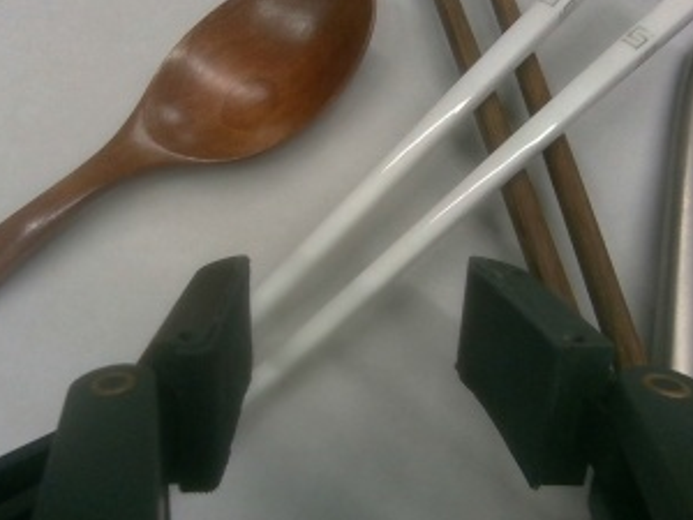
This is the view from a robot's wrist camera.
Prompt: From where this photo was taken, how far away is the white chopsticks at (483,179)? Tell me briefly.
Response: The depth is 123 mm.

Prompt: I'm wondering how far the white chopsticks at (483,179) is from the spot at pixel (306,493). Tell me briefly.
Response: Best guess: 87 mm.

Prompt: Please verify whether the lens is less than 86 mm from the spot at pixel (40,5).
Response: no

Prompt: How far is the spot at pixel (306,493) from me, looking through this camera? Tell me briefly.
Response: The spot at pixel (306,493) sits about 122 mm away.

